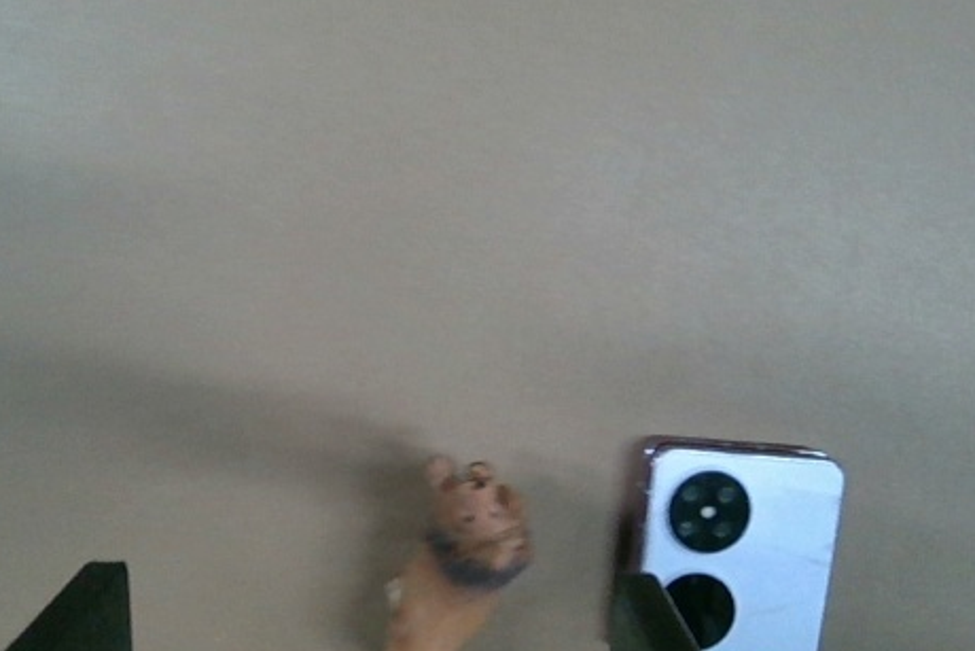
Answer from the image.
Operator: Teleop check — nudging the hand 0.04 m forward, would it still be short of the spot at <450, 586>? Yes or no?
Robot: yes
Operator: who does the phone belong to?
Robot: can't tell from the photo
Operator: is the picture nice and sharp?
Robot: no, it's rather soft and grainy, with the small brown figure looking blurry.
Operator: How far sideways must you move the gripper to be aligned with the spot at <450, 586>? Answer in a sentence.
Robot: The lateral offset of the spot at <450, 586> from the gripper fingertips is 0.018 m to the right.
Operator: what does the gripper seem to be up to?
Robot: it seems to be hovering over a couple of items on a flat surface, maybe about to pick one up, but it's not clear which.
